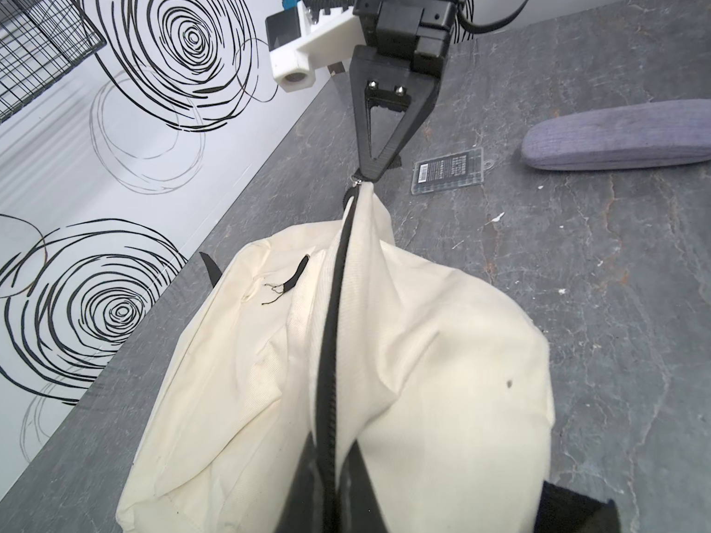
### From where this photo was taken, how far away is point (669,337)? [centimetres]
About 24.6 centimetres

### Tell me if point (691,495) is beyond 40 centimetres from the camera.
No

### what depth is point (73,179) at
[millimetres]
About 475 millimetres

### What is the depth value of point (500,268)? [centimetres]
About 32.9 centimetres

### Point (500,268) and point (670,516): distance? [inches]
About 7.6 inches

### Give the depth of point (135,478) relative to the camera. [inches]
About 10.5 inches

